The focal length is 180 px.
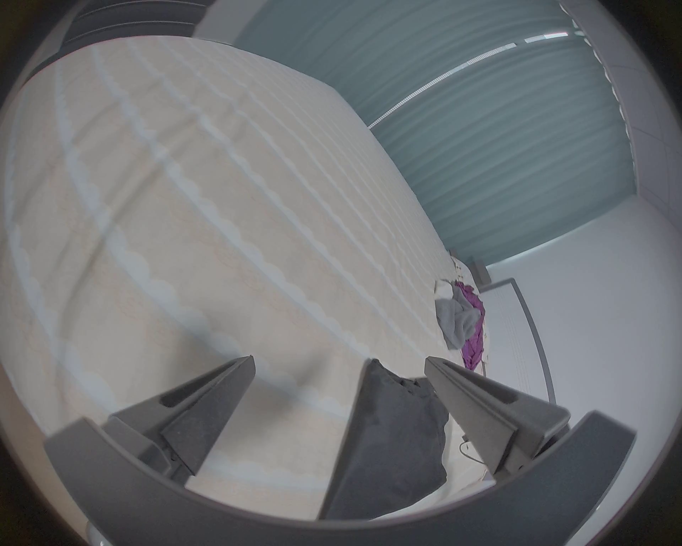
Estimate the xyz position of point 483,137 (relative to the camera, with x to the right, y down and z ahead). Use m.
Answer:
(1.047, -0.995, 0.942)

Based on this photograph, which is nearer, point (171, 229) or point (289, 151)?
point (171, 229)

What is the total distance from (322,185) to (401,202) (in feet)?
1.664

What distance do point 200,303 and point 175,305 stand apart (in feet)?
0.061

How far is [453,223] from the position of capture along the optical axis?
1.476m

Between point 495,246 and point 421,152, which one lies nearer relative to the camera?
point 421,152

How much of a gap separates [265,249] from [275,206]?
0.195ft

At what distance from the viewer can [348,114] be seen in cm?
76.7

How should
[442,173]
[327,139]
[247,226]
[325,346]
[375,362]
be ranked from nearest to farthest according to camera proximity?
[247,226]
[325,346]
[375,362]
[327,139]
[442,173]

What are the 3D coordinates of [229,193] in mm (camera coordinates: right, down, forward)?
(-109, -78, 158)

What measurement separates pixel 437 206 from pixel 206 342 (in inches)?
68.19

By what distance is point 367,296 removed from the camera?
0.270 metres

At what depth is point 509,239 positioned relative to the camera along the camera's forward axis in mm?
1342

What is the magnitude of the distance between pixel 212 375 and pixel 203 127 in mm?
250

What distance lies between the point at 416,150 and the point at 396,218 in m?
1.097

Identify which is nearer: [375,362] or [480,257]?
[375,362]

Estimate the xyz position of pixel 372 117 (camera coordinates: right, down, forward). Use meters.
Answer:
(0.247, -1.182, 1.137)

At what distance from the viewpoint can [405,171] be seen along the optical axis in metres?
1.340

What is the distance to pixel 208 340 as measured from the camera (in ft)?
0.357

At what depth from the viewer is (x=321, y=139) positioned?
0.363 m

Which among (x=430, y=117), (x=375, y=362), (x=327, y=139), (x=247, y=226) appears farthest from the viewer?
(x=430, y=117)

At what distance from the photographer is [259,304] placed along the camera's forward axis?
149 mm

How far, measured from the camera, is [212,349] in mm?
109
